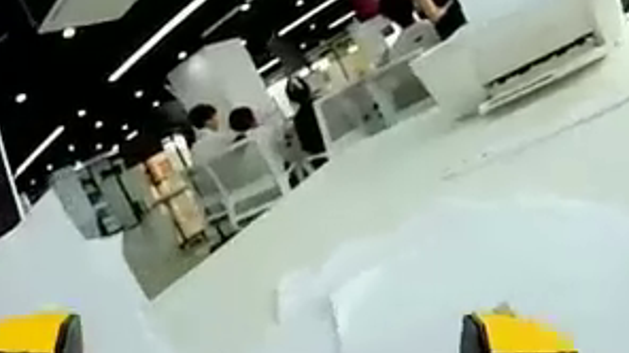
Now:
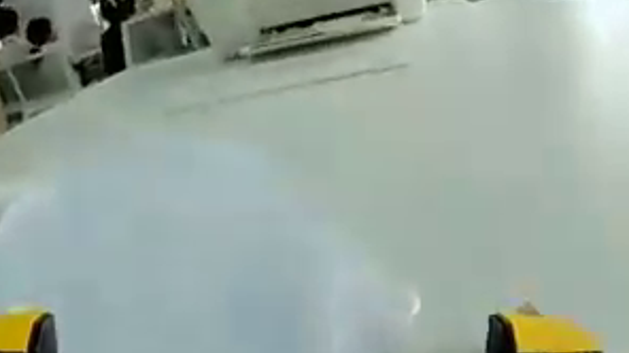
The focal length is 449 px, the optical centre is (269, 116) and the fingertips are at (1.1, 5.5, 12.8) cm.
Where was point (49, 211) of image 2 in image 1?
[385, 291]
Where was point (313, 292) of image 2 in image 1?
out of view
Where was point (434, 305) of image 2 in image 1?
out of view
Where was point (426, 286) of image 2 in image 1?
out of view
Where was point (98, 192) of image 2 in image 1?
[433, 265]
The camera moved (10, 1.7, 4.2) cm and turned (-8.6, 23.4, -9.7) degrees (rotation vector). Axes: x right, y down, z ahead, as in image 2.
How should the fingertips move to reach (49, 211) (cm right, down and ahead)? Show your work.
Same point in image 1: (385, 291)
Lens distortion: too large to triangulate
Depth ≈ 31.0 cm
Right of the camera ≈ -16.8 cm
Down from the camera ≈ 7.3 cm
From the fingertips = (right, down, depth) - fingertips = (-16.8, 7.3, 31.0) - (1.1, 5.5, 12.8) = (-17.9, 1.8, 18.2) cm
Between the fingers? no
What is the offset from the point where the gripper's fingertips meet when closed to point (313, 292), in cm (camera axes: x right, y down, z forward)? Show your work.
Same point in image 1: out of view, so can't triangulate
Depth ≈ 16.1 cm
Right of the camera ≈ 1.7 cm
Down from the camera ≈ 6.7 cm
From the fingertips = (right, down, depth) - fingertips = (1.7, 6.7, 16.1) - (1.1, 5.5, 12.8) = (0.6, 1.2, 3.3) cm
Between the fingers? no
